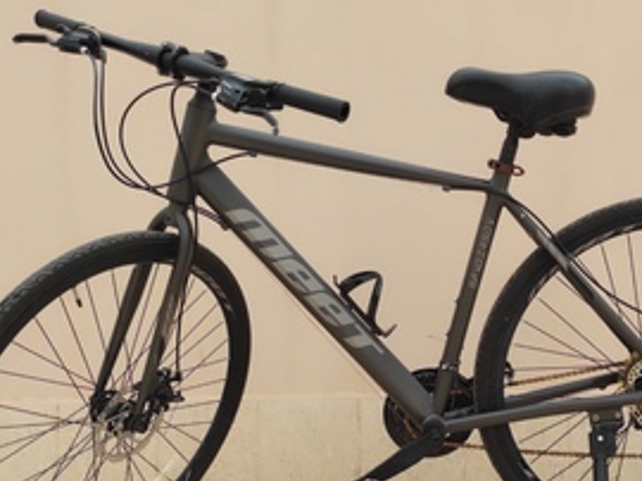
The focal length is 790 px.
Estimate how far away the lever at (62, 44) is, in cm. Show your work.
Endpoints: (13, 35), (105, 52)
Actual size ≈ 16.2 cm
Size in the image = sqrt((105 - 13)^2 + (52 - 35)^2) = 94 px
Depth = focal length * actual size / size in the image = 790 * 16.2 / 94 = 136.1 cm
